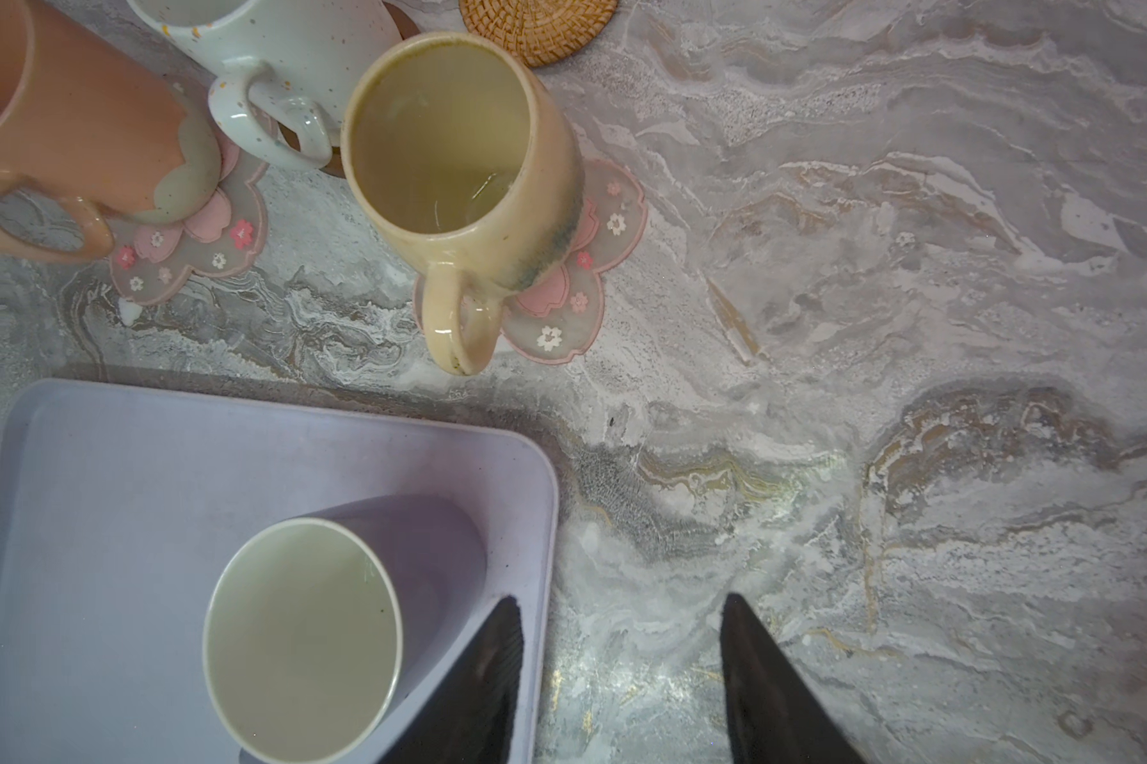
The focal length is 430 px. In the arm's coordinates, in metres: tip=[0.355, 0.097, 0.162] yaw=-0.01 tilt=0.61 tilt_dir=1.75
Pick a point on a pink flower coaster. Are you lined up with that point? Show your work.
Pink flower coaster: at (552, 318)
Spot straight below the gripper: (648, 508)
Error right in the image ≈ -0.055 m
Error up in the image ≈ 0.103 m
Image right, in the arm's axes = (cos(yaw), sin(yaw)) = (cos(-0.01), sin(-0.01)) = (1.000, -0.010)
Image up, in the arm's axes = (-sin(yaw), cos(yaw)) = (0.010, 1.000)
Move = error right × image right + error up × image up = -0.055 × (1.000, -0.010) + 0.103 × (0.010, 1.000) = (-0.054, 0.104) m
Goal = tip + move = (0.355, 0.097) + (-0.054, 0.104) = (0.301, 0.201) m
Length of the move = √((-0.054)² + 0.104²) = 0.117 m
Lined up (within 0.02 m)? 0.117 ≥ 0.02, so no
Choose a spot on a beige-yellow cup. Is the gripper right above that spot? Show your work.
Beige-yellow cup: at (458, 139)
Spot straight below the gripper: (648, 508)
Error right in the image ≈ -0.094 m
Error up in the image ≈ 0.180 m
Image right, in the arm's axes = (cos(yaw), sin(yaw)) = (cos(-0.01), sin(-0.01)) = (1.000, -0.010)
Image up, in the arm's axes = (-sin(yaw), cos(yaw)) = (0.010, 1.000)
Move = error right × image right + error up × image up = -0.094 × (1.000, -0.010) + 0.180 × (0.010, 1.000) = (-0.092, 0.181) m
Goal = tip + move = (0.355, 0.097) + (-0.092, 0.181) = (0.263, 0.278) m
Length of the move = √((-0.092)² + 0.181²) = 0.203 m
Lined up (within 0.02 m)? 0.203 ≥ 0.02, so no
